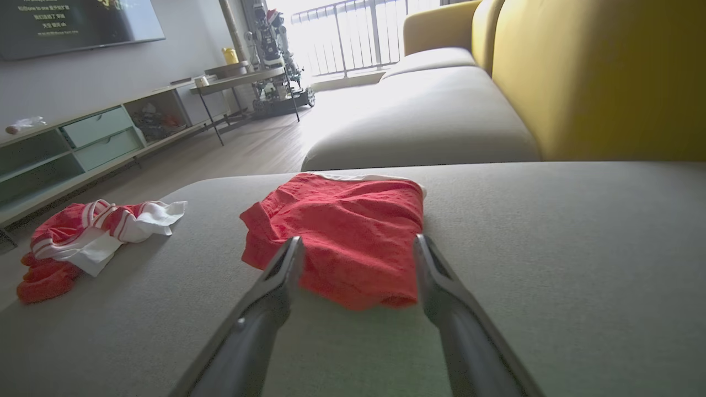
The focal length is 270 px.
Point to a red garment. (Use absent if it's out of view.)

x=347, y=236

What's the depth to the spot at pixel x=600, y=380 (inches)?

approx. 6.0 in

